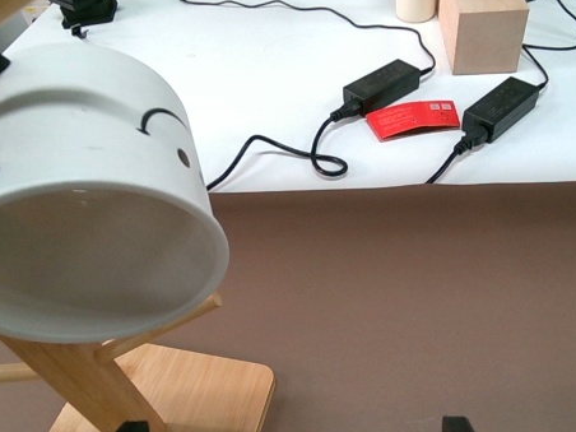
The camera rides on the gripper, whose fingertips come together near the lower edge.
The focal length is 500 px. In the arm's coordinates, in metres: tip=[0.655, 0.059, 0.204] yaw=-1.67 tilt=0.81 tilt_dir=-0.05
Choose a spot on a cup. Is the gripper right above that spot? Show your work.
Cup: at (72, 207)
Where the gripper would land: below the picture
Error right in the picture ≈ -0.086 m
Error up in the picture ≈ 0.077 m
Picture right, in the arm's axes = (cos(yaw), sin(yaw)) = (cos(-1.67), sin(-1.67)) = (-0.099, -0.995)
Picture up, in the arm's axes = (-sin(yaw), cos(yaw)) = (0.995, -0.099)
Move = error right × picture right + error up × picture up = -0.086 × (-0.099, -0.995) + 0.077 × (0.995, -0.099) = (0.085, 0.078) m
Goal = tip + move = (0.655, 0.059) + (0.085, 0.078) = (0.740, 0.137) m
Distance to move = √(0.085² + 0.078²) = 0.115 m
Lined up (within 0.02 m)? 0.115 ≥ 0.02, so no
